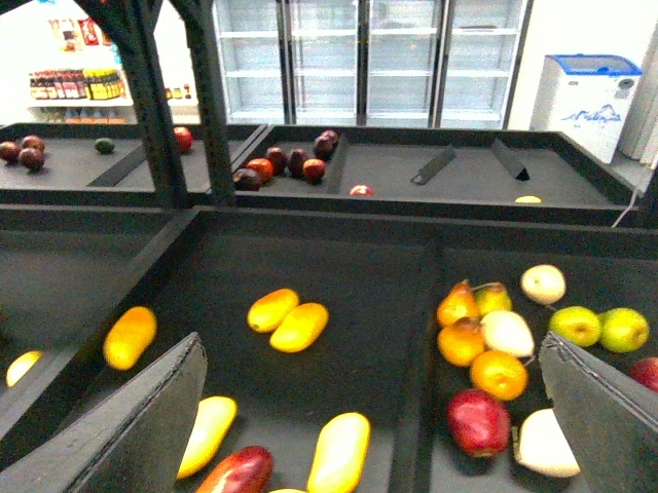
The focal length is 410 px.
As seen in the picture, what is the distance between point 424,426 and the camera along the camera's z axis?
1.788 ft

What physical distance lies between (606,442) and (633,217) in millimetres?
1215

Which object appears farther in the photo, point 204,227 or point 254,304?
point 204,227

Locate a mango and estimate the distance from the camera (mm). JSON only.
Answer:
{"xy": [339, 452], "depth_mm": 491}

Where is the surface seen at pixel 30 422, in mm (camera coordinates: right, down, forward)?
(-400, 229, 542)

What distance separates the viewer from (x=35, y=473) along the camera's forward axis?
6.1cm

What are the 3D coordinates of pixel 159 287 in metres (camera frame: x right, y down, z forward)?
(-0.353, 0.074, 0.848)

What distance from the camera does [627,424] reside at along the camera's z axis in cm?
7.2

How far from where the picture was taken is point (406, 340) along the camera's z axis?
714 mm

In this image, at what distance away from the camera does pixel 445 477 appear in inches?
19.76

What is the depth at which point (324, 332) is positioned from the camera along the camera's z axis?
75.0 cm

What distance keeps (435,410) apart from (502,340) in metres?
0.161

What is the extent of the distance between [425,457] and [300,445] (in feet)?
0.537

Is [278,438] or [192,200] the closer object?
[278,438]

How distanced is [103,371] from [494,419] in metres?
0.600

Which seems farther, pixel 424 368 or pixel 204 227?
pixel 204 227

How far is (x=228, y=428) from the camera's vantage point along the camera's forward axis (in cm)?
57.1

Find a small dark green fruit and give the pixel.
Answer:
[104,144]

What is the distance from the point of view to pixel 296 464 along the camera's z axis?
20.61 inches
